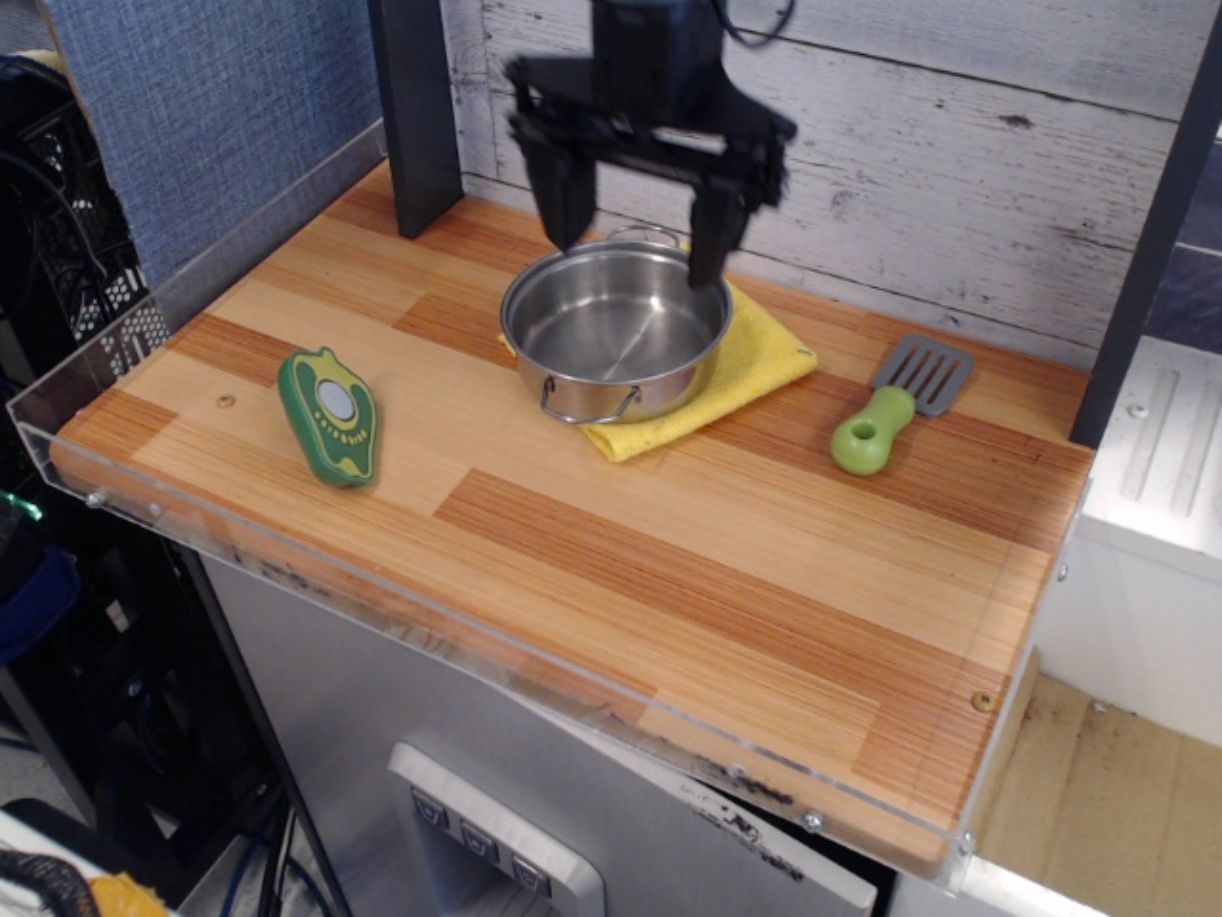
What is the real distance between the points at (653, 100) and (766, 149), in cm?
3.9
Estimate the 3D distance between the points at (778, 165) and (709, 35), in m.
0.05
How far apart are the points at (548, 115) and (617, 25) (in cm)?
5.3
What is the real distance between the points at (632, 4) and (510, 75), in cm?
7.0
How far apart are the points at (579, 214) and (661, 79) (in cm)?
8.2
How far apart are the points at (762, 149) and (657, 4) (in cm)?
6.8
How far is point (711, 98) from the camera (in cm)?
37.9
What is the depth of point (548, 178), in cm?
40.7
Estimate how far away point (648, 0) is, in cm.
33.3
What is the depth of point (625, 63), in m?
0.36
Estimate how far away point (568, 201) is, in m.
0.42
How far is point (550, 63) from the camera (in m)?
0.39
